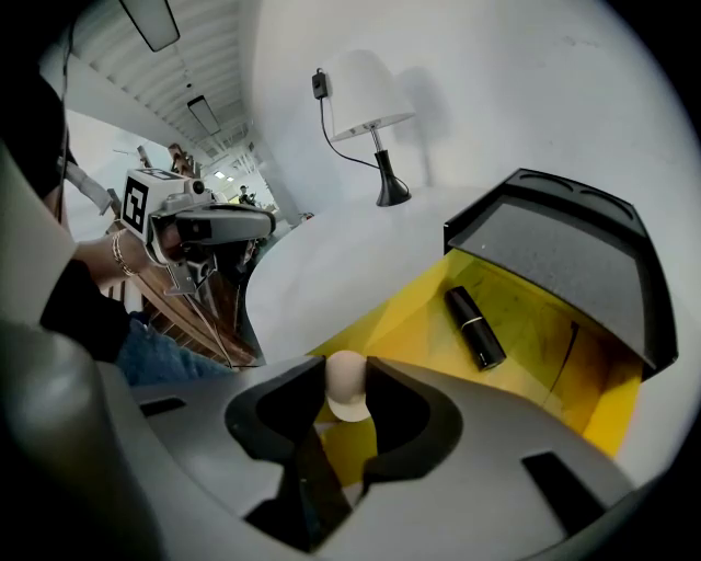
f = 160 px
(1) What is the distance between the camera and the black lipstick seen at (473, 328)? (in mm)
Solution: ~111 mm
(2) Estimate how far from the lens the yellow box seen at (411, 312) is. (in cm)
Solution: ~15.6 cm
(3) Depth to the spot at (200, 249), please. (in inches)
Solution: ~6.7 in
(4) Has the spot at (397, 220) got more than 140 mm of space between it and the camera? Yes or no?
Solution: yes
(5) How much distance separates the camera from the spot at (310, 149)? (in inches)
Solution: ~38.9 in
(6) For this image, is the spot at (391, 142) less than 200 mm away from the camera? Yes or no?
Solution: no
